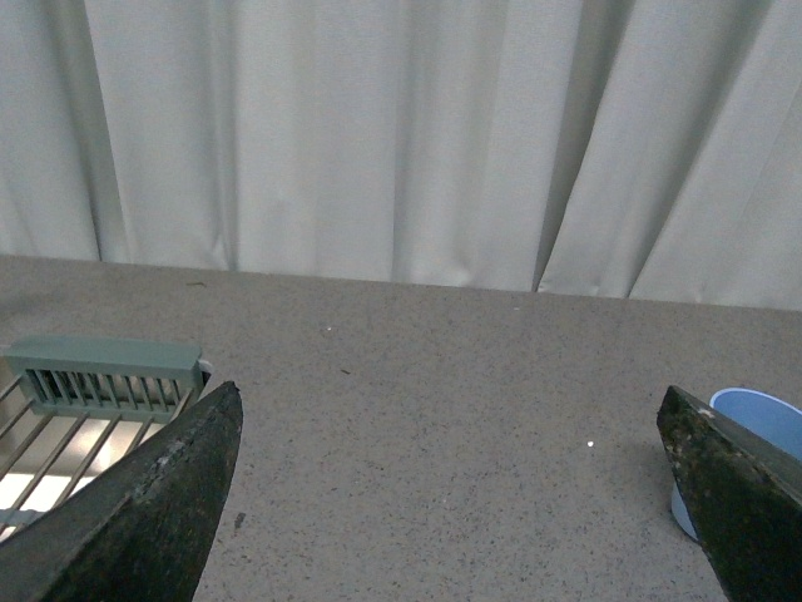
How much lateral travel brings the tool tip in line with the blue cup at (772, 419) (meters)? 0.273 to the right
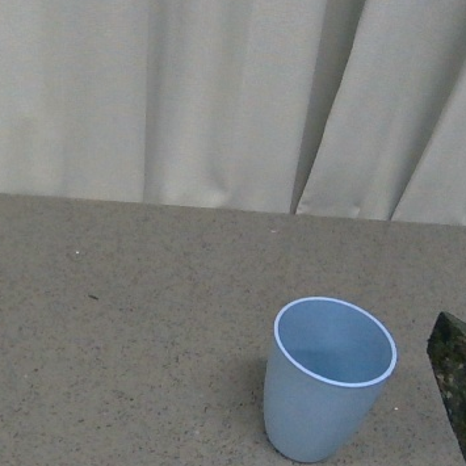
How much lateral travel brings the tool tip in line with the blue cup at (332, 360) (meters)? 0.119 to the right
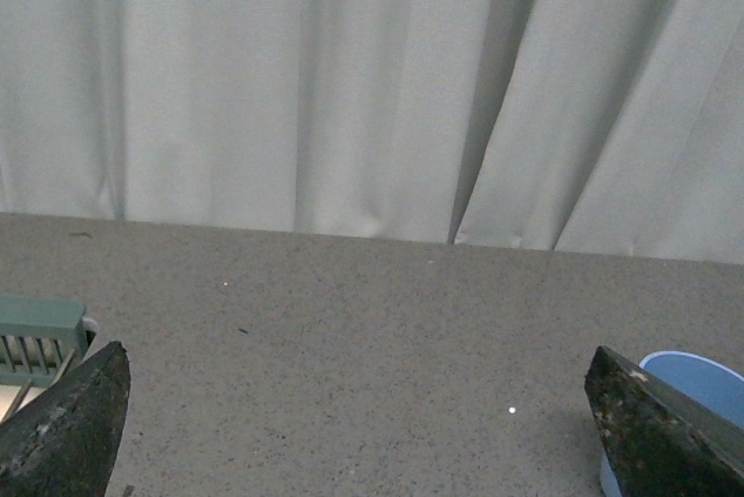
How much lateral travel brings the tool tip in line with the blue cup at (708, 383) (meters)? 0.270 to the right
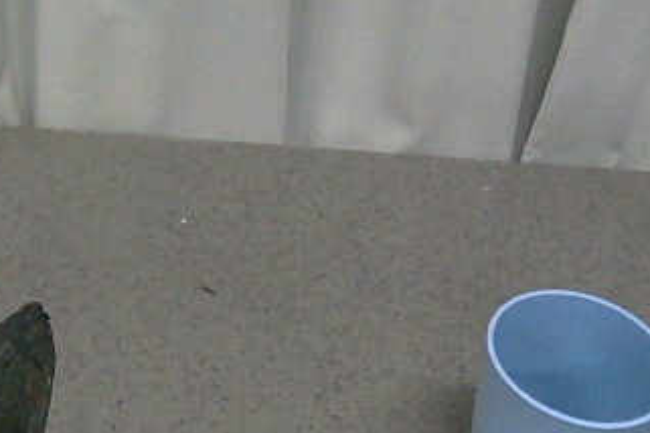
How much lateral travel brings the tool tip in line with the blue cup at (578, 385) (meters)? 0.119 to the right
